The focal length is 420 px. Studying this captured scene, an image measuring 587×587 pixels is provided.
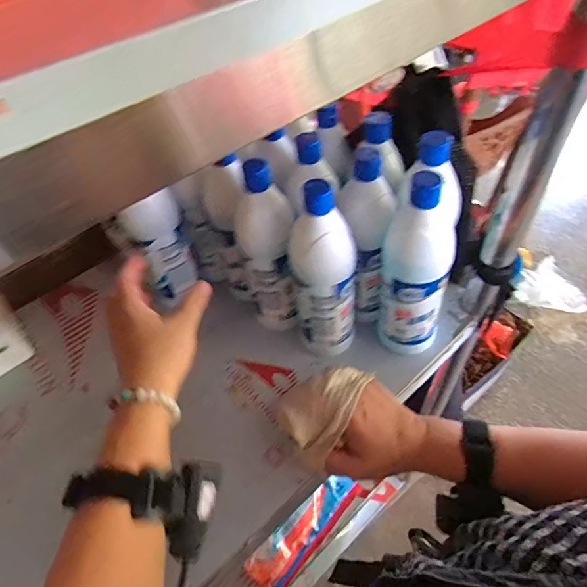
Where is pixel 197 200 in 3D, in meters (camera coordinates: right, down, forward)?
(-0.114, -0.111, 0.495)

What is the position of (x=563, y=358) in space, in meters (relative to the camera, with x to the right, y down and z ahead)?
(1.094, 0.262, 1.693)

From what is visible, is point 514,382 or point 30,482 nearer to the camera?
point 30,482

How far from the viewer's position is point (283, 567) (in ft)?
2.310

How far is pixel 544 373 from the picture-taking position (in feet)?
5.438

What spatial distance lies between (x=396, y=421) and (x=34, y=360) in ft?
1.552

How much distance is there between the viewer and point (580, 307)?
1.882 metres

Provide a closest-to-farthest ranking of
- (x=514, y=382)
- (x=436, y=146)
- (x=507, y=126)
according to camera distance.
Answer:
1. (x=436, y=146)
2. (x=507, y=126)
3. (x=514, y=382)

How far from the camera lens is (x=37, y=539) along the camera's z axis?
406 mm

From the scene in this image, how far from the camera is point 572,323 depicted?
1789 millimetres

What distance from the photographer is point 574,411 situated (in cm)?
157.7

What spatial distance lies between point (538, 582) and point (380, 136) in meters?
0.401

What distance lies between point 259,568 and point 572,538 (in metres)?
0.601

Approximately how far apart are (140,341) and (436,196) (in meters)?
0.288

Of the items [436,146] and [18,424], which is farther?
[18,424]

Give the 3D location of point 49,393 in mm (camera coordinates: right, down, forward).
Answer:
(-300, 123, 516)

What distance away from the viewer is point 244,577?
0.729 meters

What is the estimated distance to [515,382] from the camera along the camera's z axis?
1634 mm

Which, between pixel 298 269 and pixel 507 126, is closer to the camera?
pixel 298 269

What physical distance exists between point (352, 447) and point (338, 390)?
5.6 cm

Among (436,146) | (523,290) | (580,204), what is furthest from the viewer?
(580,204)

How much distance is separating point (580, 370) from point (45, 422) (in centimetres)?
186.2

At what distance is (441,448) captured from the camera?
0.396 m
